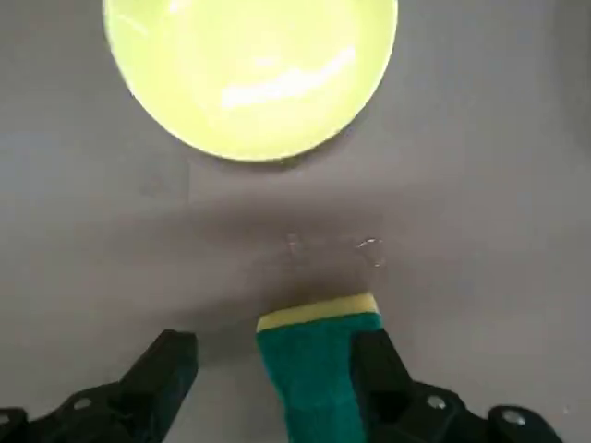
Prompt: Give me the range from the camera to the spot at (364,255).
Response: About 21 centimetres.

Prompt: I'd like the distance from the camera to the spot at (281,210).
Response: About 21 centimetres.

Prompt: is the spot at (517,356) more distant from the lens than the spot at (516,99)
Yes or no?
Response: Yes.

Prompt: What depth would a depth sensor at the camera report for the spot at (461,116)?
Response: About 19 centimetres.

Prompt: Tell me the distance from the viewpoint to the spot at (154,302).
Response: About 22 centimetres.

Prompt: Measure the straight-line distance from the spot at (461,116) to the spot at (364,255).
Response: About 9 centimetres.

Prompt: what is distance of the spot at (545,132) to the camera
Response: About 20 centimetres.

